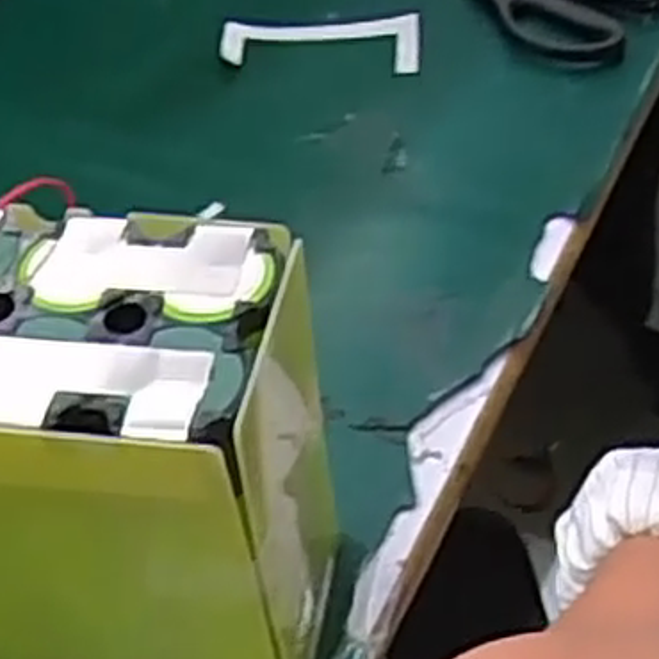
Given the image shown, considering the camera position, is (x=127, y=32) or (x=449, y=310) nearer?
(x=449, y=310)

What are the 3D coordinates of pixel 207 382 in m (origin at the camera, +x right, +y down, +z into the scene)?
(-0.028, 0.012, 0.287)

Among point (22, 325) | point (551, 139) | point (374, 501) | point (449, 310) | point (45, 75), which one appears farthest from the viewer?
point (45, 75)

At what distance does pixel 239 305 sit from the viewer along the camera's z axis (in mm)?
302

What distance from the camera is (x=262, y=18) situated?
0.628m

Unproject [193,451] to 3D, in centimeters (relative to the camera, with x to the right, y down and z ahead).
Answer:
(-3.1, 2.7, 27.8)

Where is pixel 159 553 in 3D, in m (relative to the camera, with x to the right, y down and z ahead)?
(-0.044, 0.057, 0.316)

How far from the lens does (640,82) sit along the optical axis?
57.7 centimetres

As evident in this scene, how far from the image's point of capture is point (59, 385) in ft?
0.956

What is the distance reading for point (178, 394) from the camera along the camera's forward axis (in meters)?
0.285

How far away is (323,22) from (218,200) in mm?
135

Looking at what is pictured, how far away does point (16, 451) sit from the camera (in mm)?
290

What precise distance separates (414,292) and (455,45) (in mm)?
162

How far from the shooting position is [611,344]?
3.466ft

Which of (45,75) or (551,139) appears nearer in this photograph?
(551,139)

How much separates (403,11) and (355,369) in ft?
0.758

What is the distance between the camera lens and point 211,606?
33.2cm

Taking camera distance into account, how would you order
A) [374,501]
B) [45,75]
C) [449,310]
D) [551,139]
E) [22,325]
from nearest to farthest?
[22,325], [374,501], [449,310], [551,139], [45,75]

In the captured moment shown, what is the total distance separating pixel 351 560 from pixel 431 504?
0.036 m

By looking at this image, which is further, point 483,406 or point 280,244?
point 483,406

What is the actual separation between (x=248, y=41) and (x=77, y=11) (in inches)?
3.85

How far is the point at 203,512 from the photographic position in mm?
299

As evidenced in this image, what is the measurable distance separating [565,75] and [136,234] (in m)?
0.320
